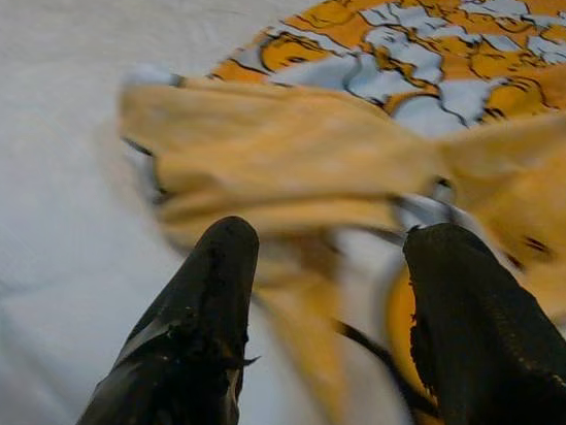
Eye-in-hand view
1. distance from camera to pixel x=506, y=74? (in centimeters) Digits only.
62.0
2. How far does pixel x=362, y=50 lie from the point of view of this shot? (in centimeters) Digits only.
62.4
3. For this image, is the camera closer to pixel x=466, y=216 or not, when compared with pixel x=511, y=77?
yes
4. I want the depth gap: how far behind pixel x=535, y=180 is pixel x=154, y=192? (in centimeters) Digits only.
5.4
5. Check whether the distance from the camera to pixel x=334, y=329 exceeds 9 centimeters.
yes
